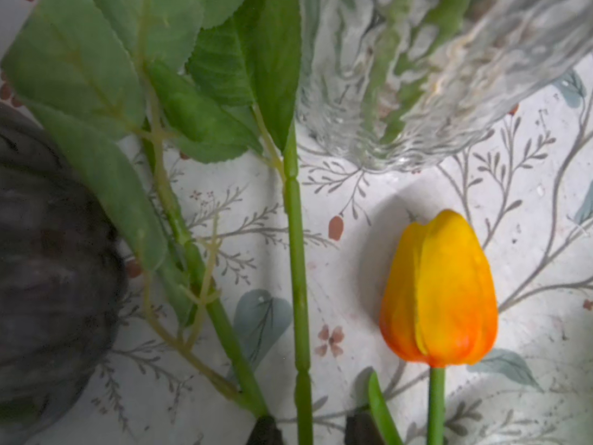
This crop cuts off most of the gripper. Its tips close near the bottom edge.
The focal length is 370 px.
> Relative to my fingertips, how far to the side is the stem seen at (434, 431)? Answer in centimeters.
right: 4.0 centimeters
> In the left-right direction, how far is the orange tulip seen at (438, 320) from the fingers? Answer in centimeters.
right: 3.6 centimeters
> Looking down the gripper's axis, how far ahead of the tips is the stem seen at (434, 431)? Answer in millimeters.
14 millimeters
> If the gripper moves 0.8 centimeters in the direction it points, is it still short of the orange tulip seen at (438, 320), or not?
yes
